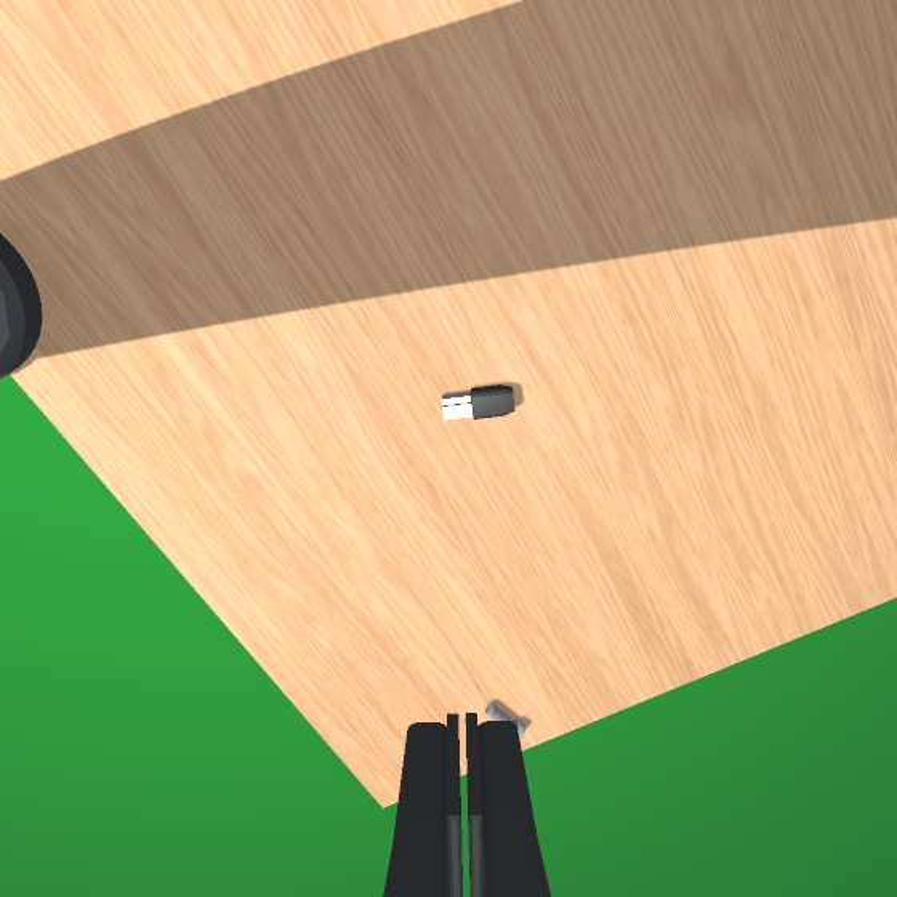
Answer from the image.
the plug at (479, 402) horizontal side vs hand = right
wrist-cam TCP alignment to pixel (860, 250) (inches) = 8 right / 0 up
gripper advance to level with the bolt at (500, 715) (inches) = 12
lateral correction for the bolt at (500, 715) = right
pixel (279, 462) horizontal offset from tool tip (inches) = 4 left
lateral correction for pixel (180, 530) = left
